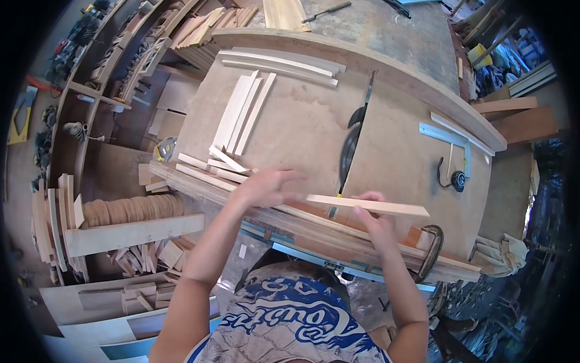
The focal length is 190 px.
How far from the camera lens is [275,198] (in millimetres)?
357

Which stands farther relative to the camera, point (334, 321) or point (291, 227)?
point (291, 227)

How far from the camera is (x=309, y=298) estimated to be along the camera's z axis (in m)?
0.357

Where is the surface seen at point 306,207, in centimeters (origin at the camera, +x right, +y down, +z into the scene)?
(4.6, 6.9, 50.5)

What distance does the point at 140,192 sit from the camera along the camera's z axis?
4.257 ft

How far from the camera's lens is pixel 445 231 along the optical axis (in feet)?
1.527

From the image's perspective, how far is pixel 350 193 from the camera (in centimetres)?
51.8

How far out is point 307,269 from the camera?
616 mm

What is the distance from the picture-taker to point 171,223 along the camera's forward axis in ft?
3.723

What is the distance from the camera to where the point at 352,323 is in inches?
10.77

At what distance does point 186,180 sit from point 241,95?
0.311 metres

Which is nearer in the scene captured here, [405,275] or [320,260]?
[405,275]

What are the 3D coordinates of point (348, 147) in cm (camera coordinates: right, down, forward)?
(17.0, -10.0, 52.3)

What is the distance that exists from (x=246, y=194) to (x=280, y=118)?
0.293 m

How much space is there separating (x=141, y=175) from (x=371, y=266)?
1.791 meters

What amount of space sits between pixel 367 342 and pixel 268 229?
1.344ft

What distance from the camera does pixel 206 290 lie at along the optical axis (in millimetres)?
318

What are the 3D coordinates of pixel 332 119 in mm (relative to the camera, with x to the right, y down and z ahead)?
(124, -183, 526)

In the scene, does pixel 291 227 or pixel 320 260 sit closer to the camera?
pixel 291 227

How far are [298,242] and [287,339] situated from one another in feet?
0.846

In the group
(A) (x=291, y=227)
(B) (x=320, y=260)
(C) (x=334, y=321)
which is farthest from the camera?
(B) (x=320, y=260)

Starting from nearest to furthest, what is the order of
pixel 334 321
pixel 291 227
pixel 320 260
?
pixel 334 321 < pixel 291 227 < pixel 320 260

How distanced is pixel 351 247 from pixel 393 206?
0.144 metres
